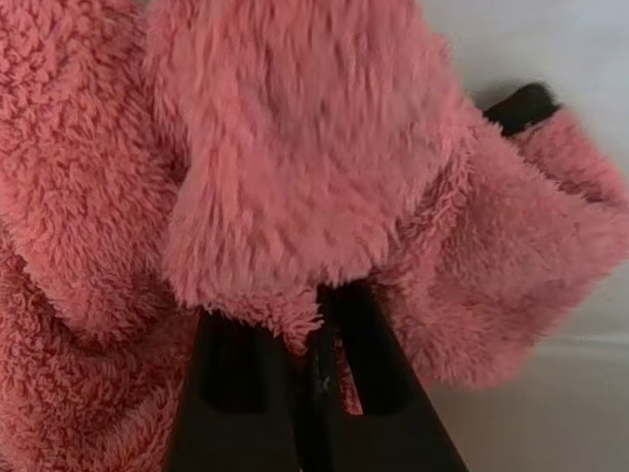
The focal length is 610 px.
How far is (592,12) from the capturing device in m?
0.141

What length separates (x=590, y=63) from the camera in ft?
0.472

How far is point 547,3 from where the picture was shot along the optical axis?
141mm

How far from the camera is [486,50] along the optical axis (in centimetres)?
14.4

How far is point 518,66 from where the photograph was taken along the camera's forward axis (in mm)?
145

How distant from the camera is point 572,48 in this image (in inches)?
5.64

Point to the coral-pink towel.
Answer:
(278, 146)
